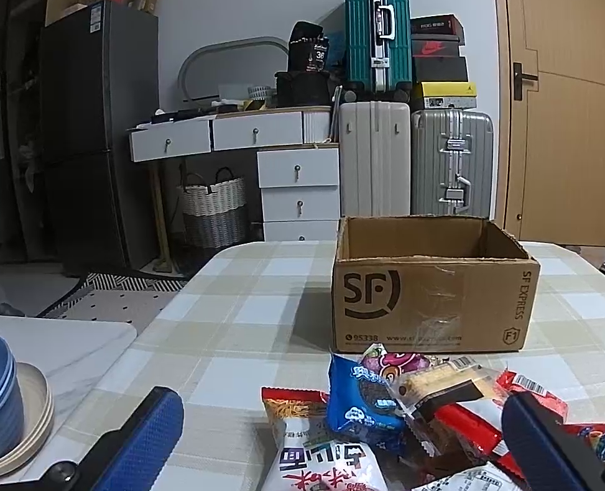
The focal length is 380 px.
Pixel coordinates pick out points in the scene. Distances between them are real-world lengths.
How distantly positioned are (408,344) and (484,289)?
9.4 centimetres

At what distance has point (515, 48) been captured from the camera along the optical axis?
184.2cm

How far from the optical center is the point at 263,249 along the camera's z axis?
0.739 meters

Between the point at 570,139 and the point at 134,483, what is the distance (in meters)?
2.679

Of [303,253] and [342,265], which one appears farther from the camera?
[303,253]

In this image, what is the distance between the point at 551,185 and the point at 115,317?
8.452 feet

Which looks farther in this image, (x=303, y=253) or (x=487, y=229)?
(x=303, y=253)

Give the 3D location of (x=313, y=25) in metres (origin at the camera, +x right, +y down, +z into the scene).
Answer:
(0.026, -1.022, 1.568)

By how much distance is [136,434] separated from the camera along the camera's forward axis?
7.7cm

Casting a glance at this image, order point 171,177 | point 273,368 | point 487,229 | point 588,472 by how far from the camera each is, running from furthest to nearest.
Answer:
point 171,177 → point 487,229 → point 273,368 → point 588,472

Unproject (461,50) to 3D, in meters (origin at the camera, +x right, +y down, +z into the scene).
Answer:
(0.887, -1.166, 1.890)

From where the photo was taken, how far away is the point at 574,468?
5.4cm

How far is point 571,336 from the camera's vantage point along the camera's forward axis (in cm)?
36.1

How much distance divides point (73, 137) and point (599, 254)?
10.901ft

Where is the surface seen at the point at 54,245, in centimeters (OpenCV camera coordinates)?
(-160.1, -4.0, 208.8)

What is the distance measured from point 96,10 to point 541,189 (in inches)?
111.58

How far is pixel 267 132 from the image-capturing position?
5.377 ft

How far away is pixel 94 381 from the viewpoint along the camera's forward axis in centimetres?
48.6

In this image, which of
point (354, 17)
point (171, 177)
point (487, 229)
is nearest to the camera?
point (487, 229)

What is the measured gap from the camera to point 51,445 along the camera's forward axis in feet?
0.819

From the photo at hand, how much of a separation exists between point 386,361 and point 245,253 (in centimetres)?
49.3

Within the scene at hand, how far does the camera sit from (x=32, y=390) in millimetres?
375

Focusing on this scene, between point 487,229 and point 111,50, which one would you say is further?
point 111,50
